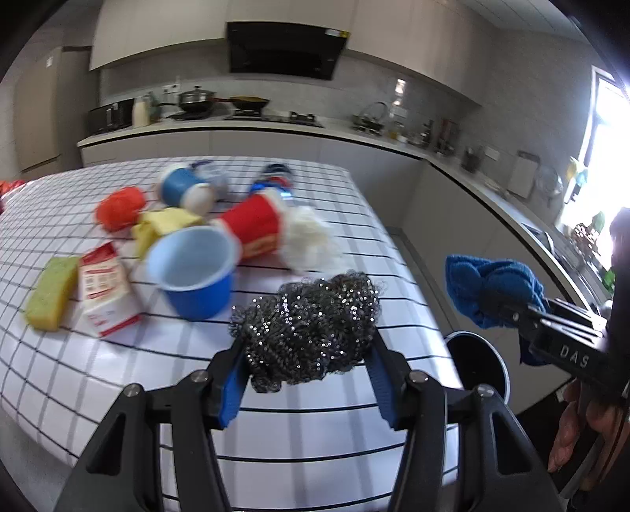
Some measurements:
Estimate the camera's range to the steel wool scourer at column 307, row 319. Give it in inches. 3.7 in
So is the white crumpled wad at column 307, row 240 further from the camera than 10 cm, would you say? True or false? true
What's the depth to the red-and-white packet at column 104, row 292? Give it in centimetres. 15.4 cm
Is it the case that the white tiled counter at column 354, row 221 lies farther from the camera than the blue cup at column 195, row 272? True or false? true
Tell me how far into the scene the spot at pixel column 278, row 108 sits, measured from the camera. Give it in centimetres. 168.0 cm
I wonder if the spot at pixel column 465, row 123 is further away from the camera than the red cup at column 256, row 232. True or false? true
